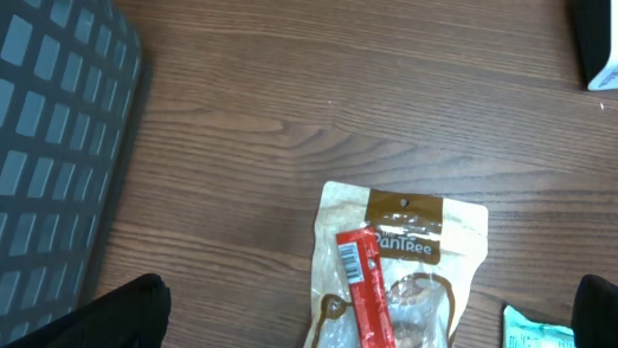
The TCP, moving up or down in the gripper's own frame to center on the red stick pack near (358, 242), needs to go 5.2 in down.
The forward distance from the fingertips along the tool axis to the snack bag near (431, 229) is 8.2 in.
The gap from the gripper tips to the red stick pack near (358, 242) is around 9.2 in.
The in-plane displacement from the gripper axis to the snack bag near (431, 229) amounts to 2.3 in right and 5.2 in down.
